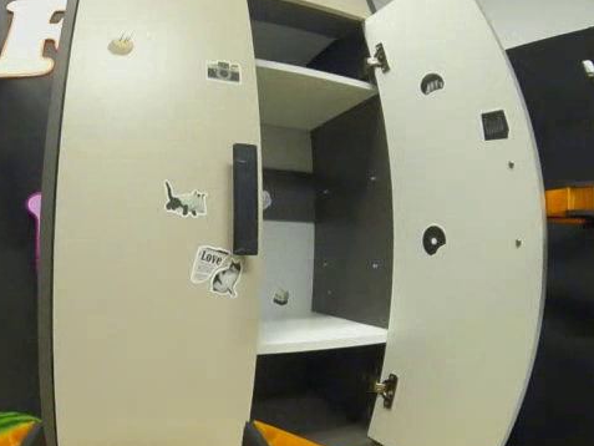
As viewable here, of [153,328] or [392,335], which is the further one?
[392,335]

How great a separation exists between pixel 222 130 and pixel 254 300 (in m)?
0.242

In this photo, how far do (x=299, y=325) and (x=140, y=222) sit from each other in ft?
1.160

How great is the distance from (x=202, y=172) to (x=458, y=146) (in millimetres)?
335

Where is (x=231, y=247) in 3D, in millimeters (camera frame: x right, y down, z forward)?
(-78, 33, 468)

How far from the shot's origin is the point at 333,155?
79.1 centimetres

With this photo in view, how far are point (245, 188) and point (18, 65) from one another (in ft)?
2.347

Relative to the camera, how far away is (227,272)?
0.463m

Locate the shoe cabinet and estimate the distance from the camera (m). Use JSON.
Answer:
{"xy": [223, 224], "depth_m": 0.466}

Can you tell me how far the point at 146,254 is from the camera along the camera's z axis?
41.9cm

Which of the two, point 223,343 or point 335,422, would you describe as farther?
point 335,422

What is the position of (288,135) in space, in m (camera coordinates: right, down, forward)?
(-0.010, -0.214, 0.855)

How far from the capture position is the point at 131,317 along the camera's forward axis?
0.404 meters

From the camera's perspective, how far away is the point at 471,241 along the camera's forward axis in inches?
18.62

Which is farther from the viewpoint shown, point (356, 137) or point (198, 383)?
point (356, 137)

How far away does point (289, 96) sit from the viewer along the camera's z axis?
0.668 m

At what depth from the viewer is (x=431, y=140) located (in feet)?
1.746

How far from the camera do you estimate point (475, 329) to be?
453 millimetres
